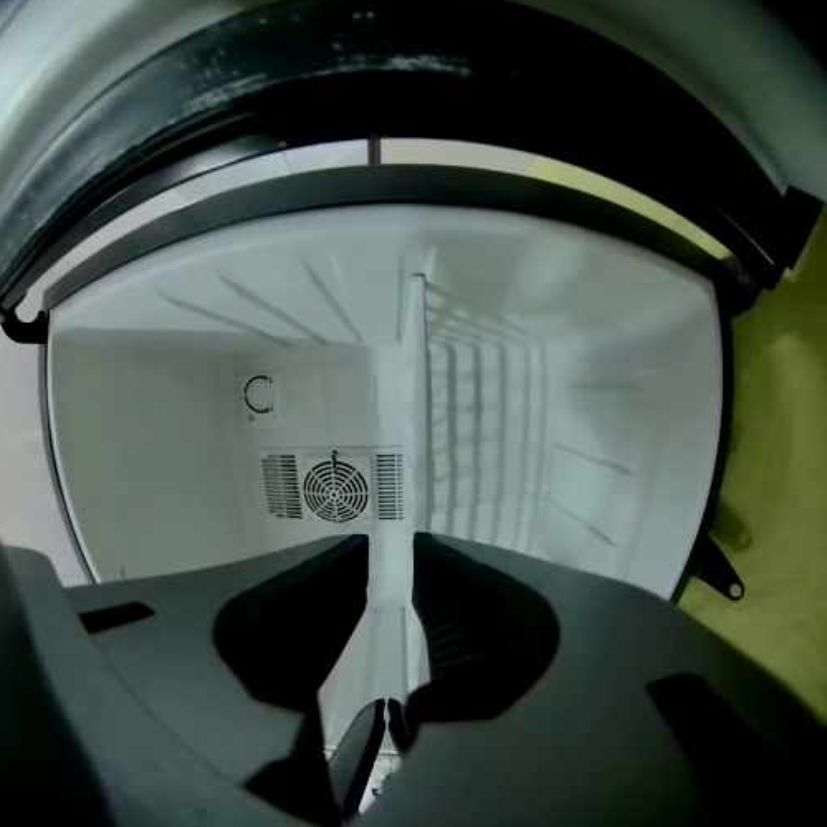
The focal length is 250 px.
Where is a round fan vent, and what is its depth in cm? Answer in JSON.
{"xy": [334, 487], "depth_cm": 29.1}
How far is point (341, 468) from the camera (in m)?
0.290
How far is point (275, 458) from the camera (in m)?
0.293
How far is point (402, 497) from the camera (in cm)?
29.3
